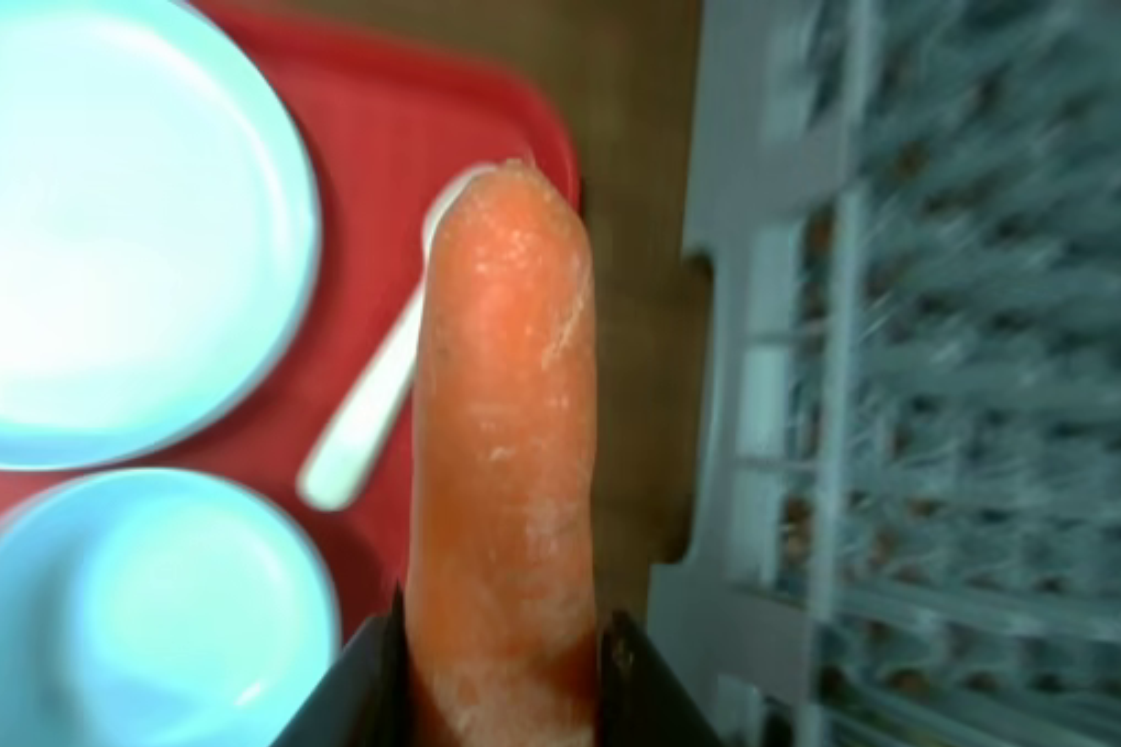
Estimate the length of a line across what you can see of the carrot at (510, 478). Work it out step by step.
Actual size ≈ 2.1 cm
Opposite edges: (415, 478), (591, 478)
Apparent size = 591 − 415 = 176 px
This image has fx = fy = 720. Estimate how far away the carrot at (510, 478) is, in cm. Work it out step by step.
Distance = focal length × actual size / apparent size = 720 × 2.1 / 176 = 8.6 cm
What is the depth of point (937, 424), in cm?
38.1
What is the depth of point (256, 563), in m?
0.283
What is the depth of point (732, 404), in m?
0.306
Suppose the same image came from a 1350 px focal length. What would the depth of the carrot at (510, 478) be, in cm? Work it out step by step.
Distance = focal length × actual size / apparent size = 1350 × 2.1 / 176 = 16.1 cm
